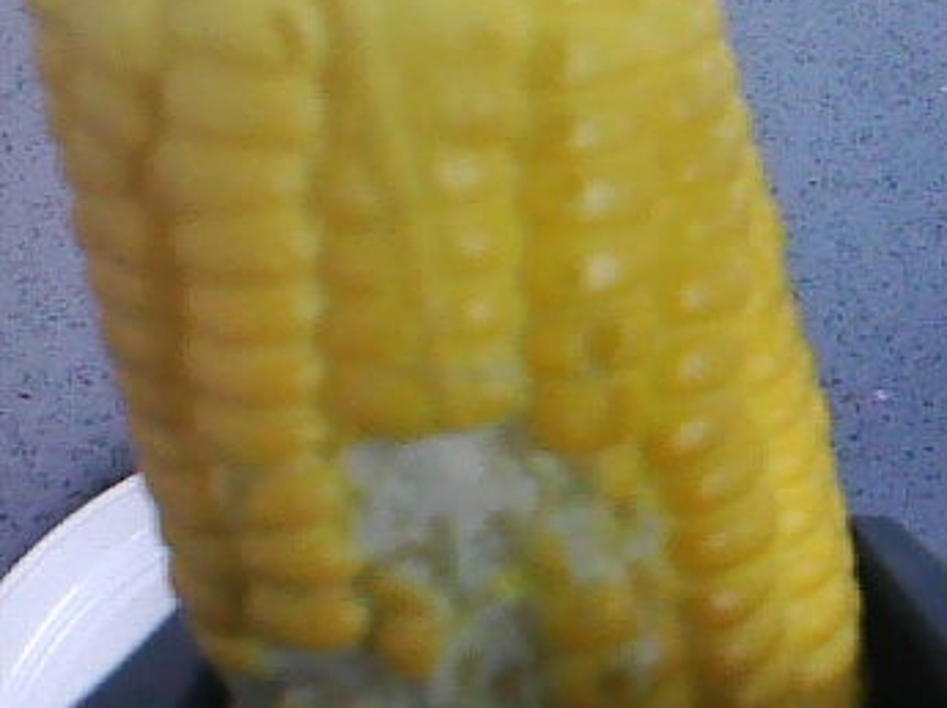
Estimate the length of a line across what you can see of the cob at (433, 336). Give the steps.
Real size ≈ 4.4 cm
Endpoints: (131, 410), (784, 251)
Size in pixels = √((784 − 131)² + (410 − 251)²) = 672 px
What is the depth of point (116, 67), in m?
0.077
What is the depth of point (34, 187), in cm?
46.6
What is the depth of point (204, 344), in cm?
8.1
